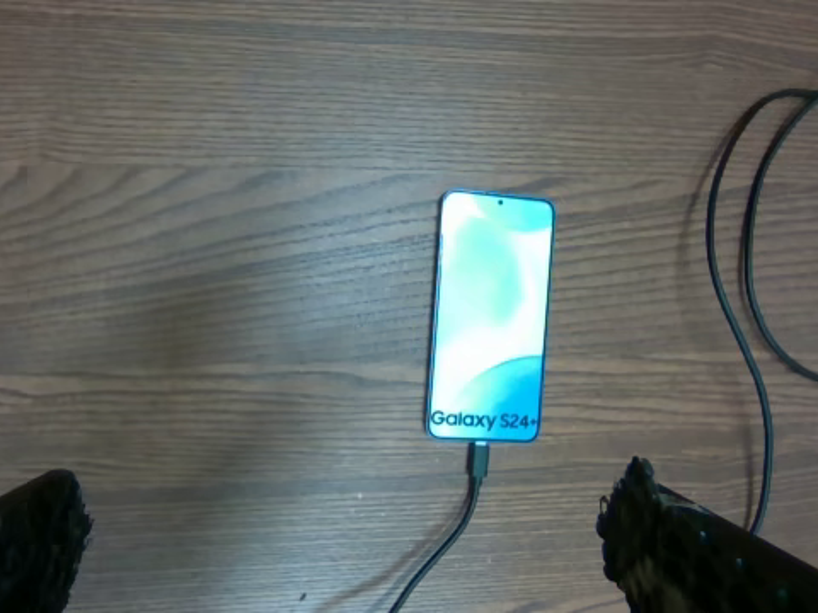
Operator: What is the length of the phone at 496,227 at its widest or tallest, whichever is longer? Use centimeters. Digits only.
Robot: 15.6
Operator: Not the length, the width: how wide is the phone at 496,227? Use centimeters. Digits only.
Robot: 7.4
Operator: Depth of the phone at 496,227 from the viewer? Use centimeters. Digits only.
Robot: 35.2
